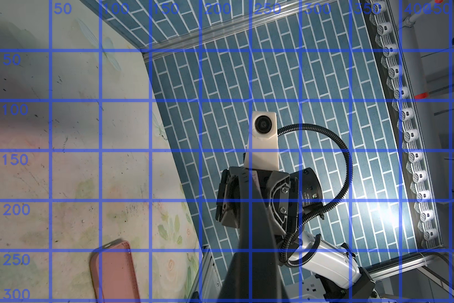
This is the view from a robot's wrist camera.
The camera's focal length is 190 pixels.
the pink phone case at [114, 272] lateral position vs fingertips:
22 cm to the left
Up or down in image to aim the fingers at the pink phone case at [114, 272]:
Down
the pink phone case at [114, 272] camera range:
30 cm
